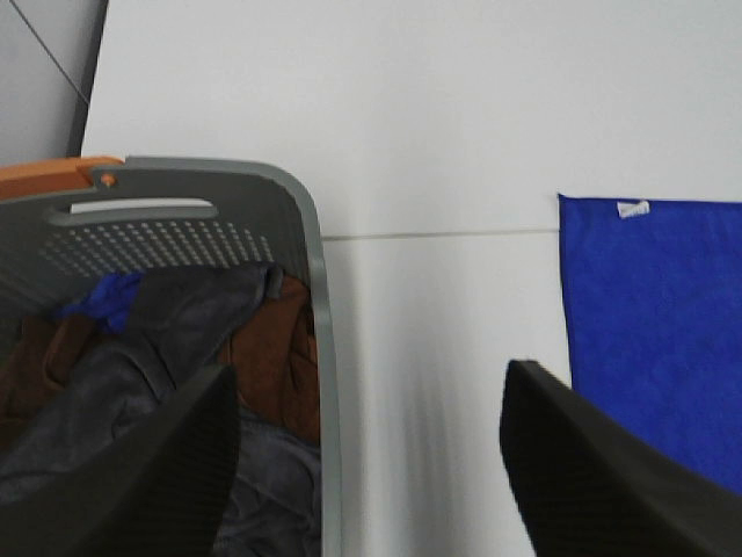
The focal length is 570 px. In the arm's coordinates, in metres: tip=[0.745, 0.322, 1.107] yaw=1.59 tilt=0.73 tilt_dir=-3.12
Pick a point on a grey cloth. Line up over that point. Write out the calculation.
Grey cloth: pixel (271, 519)
Going straight down, the gripper lands at: (359, 457)
Error right in the picture ≈ -0.065 m
Error up in the picture ≈ -0.044 m
Picture right, in the arm's axes = (cos(yaw), sin(yaw)) = (cos(1.59), sin(1.59)) = (-0.019, 1.000)
Picture up, in the arm's axes = (-sin(yaw), cos(yaw)) = (-1.000, -0.019)
Move = error right × picture right + error up × picture up = -0.065 × (-0.019, 1.000) + (-0.044) × (-1.000, -0.019) = (0.045, -0.064) m
Target = tip + move = (0.745, 0.322) + (0.045, -0.064) = (0.790, 0.258) m
Length of the move = √(0.045² + (-0.064)²) = 0.078 m
Lined up before moving (within 0.02 m)? 0.078 ≥ 0.02, so no
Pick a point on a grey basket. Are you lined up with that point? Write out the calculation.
Grey basket: pixel (225, 214)
Going straight down, the gripper lands at: (359, 457)
Error right in the picture ≈ -0.098 m
Error up in the picture ≈ 0.160 m
Picture right, in the arm's axes = (cos(yaw), sin(yaw)) = (cos(1.59), sin(1.59)) = (-0.019, 1.000)
Picture up, in the arm's axes = (-sin(yaw), cos(yaw)) = (-1.000, -0.019)
Move = error right × picture right + error up × picture up = -0.098 × (-0.019, 1.000) + 0.160 × (-1.000, -0.019) = (-0.158, -0.101) m
Target = tip + move = (0.745, 0.322) + (-0.158, -0.101) = (0.587, 0.221) m
Length of the move = √((-0.158)² + (-0.101)²) = 0.188 m
Lined up (within 0.02 m)? 0.188 ≥ 0.02, so no
